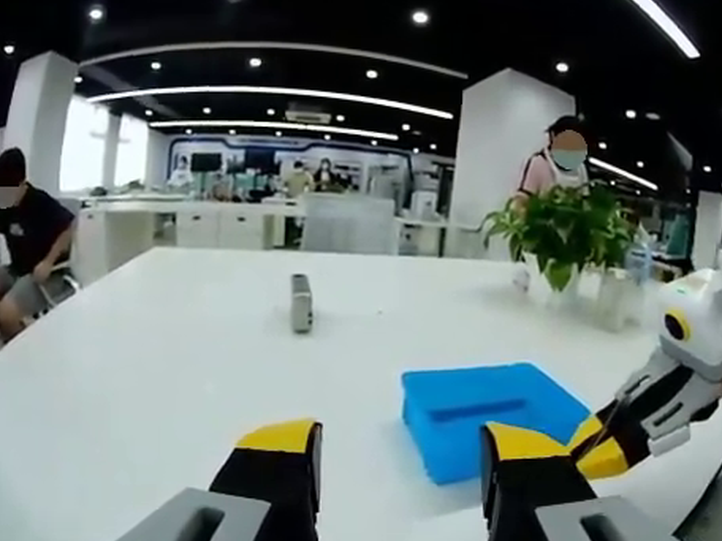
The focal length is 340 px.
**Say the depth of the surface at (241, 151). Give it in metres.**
5.032 m

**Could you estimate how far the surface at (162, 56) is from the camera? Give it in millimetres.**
3037 mm

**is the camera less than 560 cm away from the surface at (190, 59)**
Yes

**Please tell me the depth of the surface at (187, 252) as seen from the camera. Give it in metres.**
1.009 m

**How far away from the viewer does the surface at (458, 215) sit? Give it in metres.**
3.637 m

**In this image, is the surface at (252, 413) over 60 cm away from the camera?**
No

